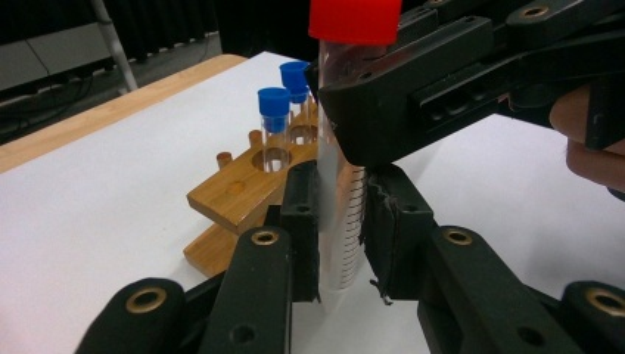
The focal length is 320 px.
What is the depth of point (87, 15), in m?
1.720
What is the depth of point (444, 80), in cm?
7.5
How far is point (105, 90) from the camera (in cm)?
178.6
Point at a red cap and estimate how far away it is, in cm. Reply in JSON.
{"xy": [348, 21], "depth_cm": 6.7}
